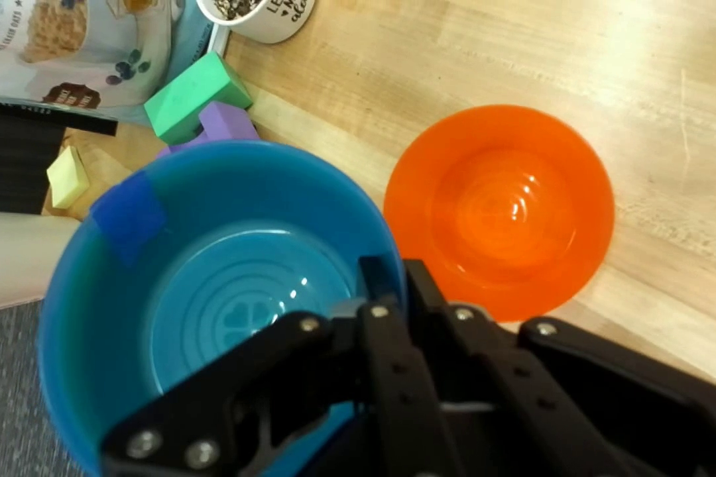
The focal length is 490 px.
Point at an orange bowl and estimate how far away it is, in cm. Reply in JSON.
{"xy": [502, 205], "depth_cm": 31.1}
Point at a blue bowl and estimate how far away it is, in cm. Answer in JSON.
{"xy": [234, 284], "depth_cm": 20.3}
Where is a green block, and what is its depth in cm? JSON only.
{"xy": [198, 98], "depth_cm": 38.0}
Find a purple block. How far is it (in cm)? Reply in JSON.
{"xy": [229, 122], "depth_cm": 36.4}
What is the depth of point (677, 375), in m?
0.102
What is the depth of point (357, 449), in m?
0.083
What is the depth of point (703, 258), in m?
0.261
